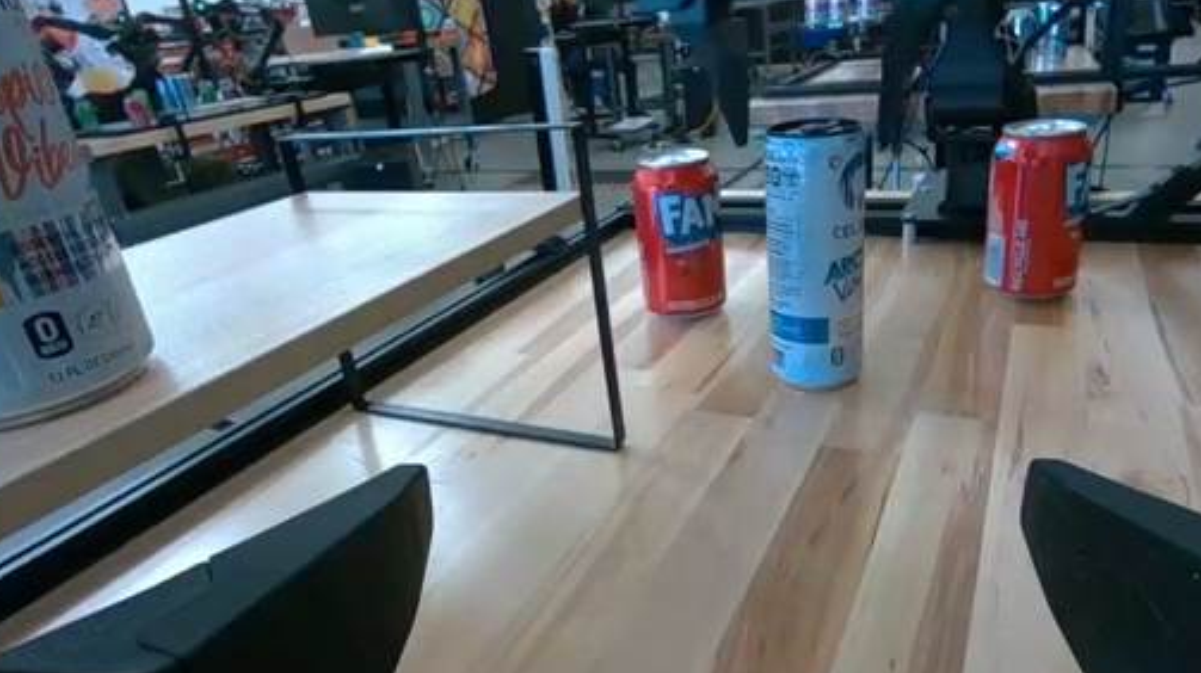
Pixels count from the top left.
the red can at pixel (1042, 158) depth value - 53 cm
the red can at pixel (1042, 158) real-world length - 13 cm
